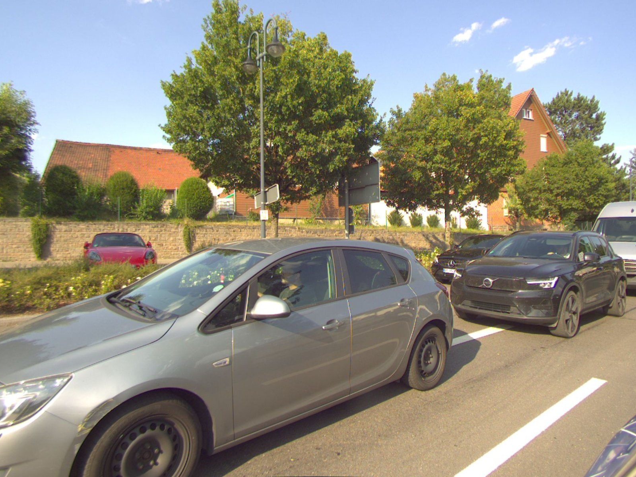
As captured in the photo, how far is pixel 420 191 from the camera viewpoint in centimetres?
1778

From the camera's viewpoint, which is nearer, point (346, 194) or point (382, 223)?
point (346, 194)

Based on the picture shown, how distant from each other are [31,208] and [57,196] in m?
1.26

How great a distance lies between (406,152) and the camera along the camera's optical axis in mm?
18217

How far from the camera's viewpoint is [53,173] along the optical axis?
65.2 ft

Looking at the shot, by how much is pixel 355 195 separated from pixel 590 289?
956 cm

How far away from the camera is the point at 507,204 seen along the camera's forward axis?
32710 mm

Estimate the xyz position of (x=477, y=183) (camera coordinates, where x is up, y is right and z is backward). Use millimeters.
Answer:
(2504, 7458, -18495)

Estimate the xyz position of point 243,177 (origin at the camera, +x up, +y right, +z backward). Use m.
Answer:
(2.00, -2.51, -13.29)

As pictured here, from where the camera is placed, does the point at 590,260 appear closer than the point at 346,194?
Yes

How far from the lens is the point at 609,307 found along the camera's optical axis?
25.2 feet

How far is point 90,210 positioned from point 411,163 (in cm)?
1643

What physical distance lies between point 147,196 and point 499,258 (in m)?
19.6

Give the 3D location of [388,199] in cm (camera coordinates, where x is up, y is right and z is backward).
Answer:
(197, 374, -2078)

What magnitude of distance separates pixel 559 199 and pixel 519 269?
20.9 m

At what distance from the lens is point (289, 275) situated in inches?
133

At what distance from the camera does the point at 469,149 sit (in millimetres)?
18487

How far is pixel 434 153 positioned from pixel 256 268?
1552cm

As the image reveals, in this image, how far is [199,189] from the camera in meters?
22.5

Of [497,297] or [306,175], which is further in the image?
[306,175]

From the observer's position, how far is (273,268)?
9.19 feet

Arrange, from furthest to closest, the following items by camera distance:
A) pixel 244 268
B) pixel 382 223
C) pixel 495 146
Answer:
pixel 382 223 → pixel 495 146 → pixel 244 268

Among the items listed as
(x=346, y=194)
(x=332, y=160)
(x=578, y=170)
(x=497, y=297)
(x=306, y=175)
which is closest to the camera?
(x=497, y=297)
